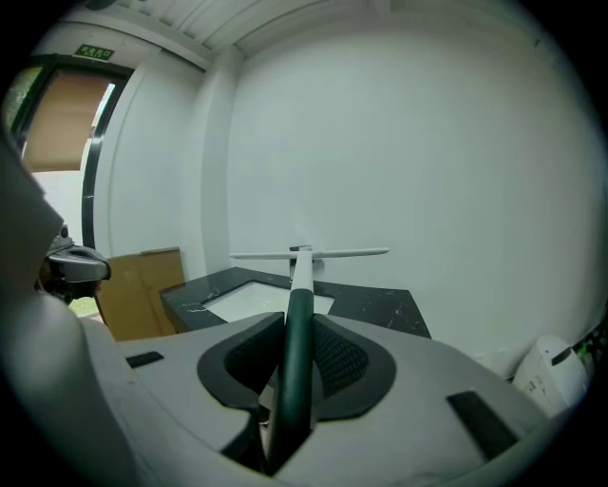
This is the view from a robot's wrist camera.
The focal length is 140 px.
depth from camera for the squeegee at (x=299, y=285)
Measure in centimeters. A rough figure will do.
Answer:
12 cm, roughly.
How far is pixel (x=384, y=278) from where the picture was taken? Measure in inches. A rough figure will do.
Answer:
It's about 21 in away.
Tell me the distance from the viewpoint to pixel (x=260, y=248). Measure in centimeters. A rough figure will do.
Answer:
81 cm or so.
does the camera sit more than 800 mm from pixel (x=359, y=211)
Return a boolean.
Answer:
False
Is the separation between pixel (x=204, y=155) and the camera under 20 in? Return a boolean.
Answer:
False
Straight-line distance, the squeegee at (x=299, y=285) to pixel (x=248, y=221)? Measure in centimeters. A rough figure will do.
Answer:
I get 80 cm.
